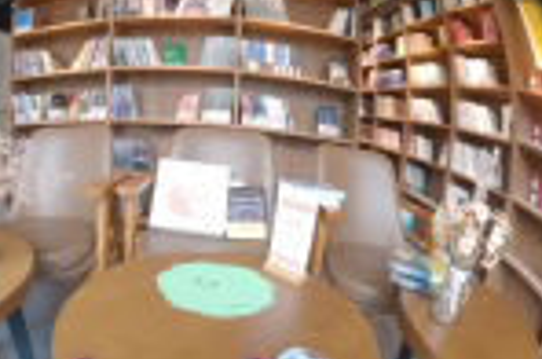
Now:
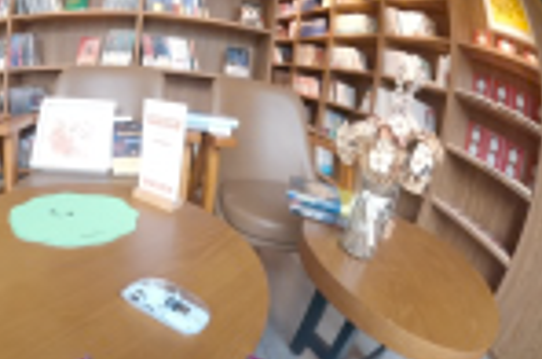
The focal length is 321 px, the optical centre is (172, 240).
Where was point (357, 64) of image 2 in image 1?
[433, 116]
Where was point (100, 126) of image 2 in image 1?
[215, 190]
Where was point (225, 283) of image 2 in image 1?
[349, 350]
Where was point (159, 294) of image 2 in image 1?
out of view
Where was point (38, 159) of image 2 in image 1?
[156, 218]
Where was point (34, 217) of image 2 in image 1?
[182, 286]
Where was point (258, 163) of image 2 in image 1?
[355, 228]
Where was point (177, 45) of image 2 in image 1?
[273, 104]
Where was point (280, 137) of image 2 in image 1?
[374, 203]
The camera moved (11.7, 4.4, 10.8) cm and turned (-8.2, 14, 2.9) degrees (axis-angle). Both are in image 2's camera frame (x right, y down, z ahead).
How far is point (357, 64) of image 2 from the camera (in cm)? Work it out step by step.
In image 1: (433, 116)
Lens distortion: too large to triangulate
Estimated depth: about 218.6 cm
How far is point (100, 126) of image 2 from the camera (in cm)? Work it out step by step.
In image 1: (215, 190)
Lens distortion: too large to triangulate
Estimated depth: about 113.5 cm
